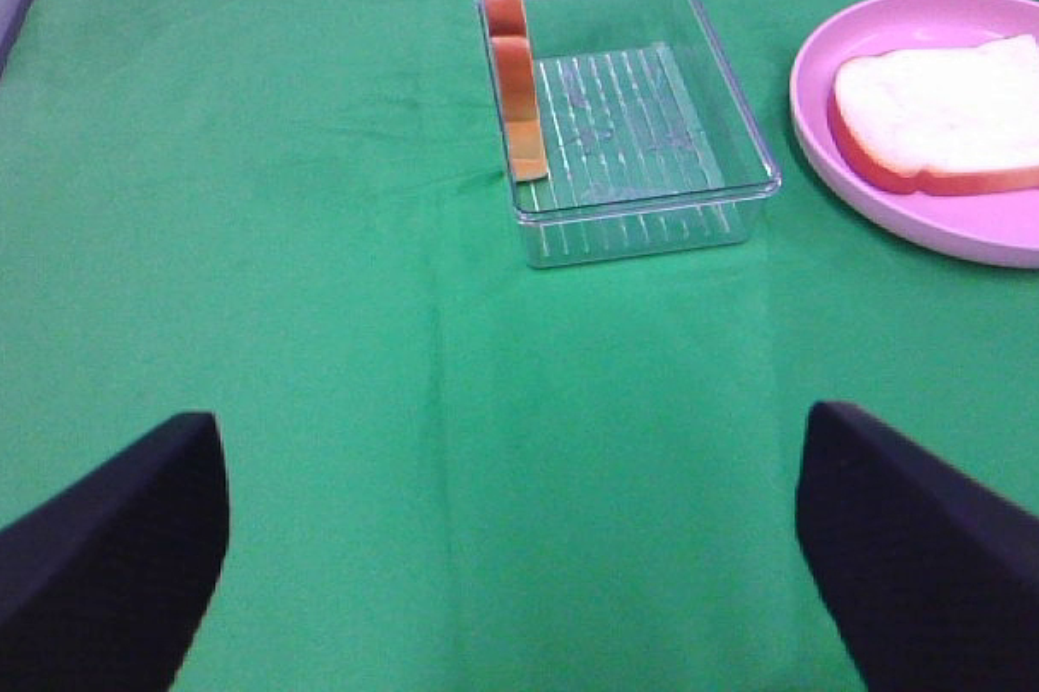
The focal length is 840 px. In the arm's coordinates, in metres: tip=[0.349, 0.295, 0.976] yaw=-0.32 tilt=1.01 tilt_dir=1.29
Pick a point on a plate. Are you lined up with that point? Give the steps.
Plate: at (1009, 229)
Going straight down, the gripper lands: below the picture
Gap right in the picture ≈ 0.251 m
Gap up in the picture ≈ 0.226 m
Picture right, in the arm's axes = (cos(yaw), sin(yaw)) = (cos(-0.32), sin(-0.32)) = (0.949, -0.315)
Picture up, in the arm's axes = (-sin(yaw), cos(yaw)) = (0.315, 0.949)
Move = gap right · picture right + gap up · picture up = 0.251 · (0.949, -0.315) + 0.226 · (0.315, 0.949) = (0.309, 0.135) m
New position = tip + move = (0.349, 0.295) + (0.309, 0.135) = (0.658, 0.430) m
Distance to move = √(0.309² + 0.135²) = 0.337 m
Lined up (within 0.02 m)? 0.337 ≥ 0.02, so no
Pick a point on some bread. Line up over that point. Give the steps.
Bread: at (932, 120)
Going straight down, the gripper lands: below the picture
Gap right in the picture ≈ 0.224 m
Gap up in the picture ≈ 0.288 m
Picture right, in the arm's axes = (cos(yaw), sin(yaw)) = (cos(-0.32), sin(-0.32)) = (0.949, -0.315)
Picture up, in the arm's axes = (-sin(yaw), cos(yaw)) = (0.315, 0.949)
Move = gap right · picture right + gap up · picture up = 0.224 · (0.949, -0.315) + 0.288 · (0.315, 0.949) = (0.303, 0.203) m
New position = tip + move = (0.349, 0.295) + (0.303, 0.203) = (0.652, 0.498) m
Distance to move = √(0.303² + 0.203²) = 0.365 m
Lined up to begin with (within 0.02 m)? 0.365 ≥ 0.02, so no
